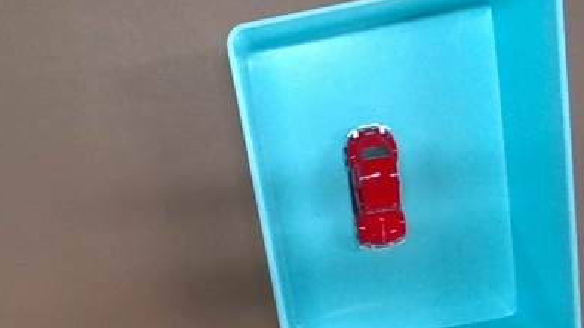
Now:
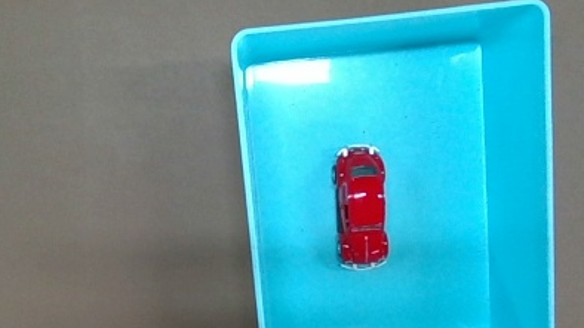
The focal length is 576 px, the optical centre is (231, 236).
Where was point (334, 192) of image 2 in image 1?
[347, 174]
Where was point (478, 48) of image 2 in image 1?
[488, 12]
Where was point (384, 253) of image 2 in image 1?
[402, 231]
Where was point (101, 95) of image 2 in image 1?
[105, 96]
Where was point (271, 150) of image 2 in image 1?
[280, 136]
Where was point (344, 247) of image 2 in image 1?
[361, 228]
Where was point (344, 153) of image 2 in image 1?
[354, 134]
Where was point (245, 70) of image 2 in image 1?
[245, 60]
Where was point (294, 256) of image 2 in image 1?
[310, 240]
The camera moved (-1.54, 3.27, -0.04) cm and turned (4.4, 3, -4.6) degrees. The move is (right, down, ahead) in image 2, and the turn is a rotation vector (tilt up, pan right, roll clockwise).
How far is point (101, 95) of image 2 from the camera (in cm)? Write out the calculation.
In image 1: (105, 96)
Lens distortion: small
With the camera's turn undone = (105, 96) rotated by (-4.4, -3, 4.6) degrees = (85, 130)
Parallax in y = 130 - 95 = 35 px
Pixels from centre = 130 - 236 = -106 px
Depth = (focal length * move down - pixels from centre * move ahead) / parallax = (576 * 3.27 - (-106) * (-0.04)) / 35 = (1883.52 - 4.24) / 35 = 1879.28 / 35 = 53.7 cm
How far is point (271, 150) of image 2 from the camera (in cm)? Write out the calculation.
In image 1: (280, 136)
Lens distortion: small
With the camera's turn undone = (280, 136) rotated by (-4.4, -3, 4.6) degrees = (255, 184)
Parallax in y = 184 - 150 = 34 px
Pixels from centre = 184 - 236 = -52 px
Depth = (focal length * move down - pixels from centre * move ahead) / parallax = (576 * 3.27 - (-52) * (-0.04)) / 34 = (1883.52 - 2.08) / 34 = 1881.44 / 34 = 55.3 cm
